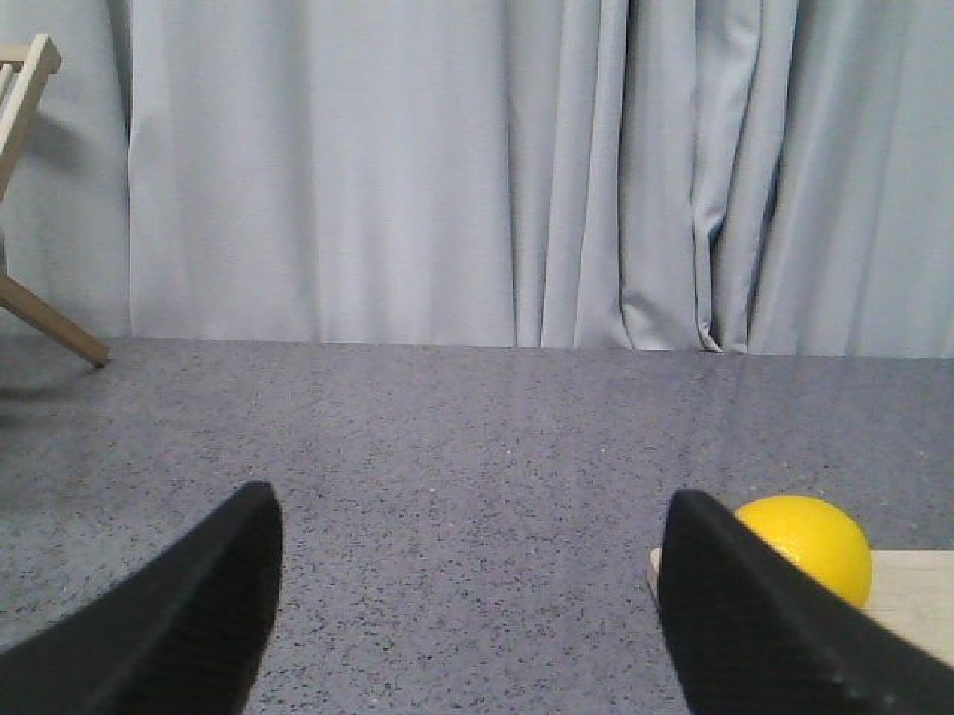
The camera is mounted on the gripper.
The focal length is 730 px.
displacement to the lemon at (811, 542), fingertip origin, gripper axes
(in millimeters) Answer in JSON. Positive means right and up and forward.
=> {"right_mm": 156, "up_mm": -139, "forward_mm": 184}
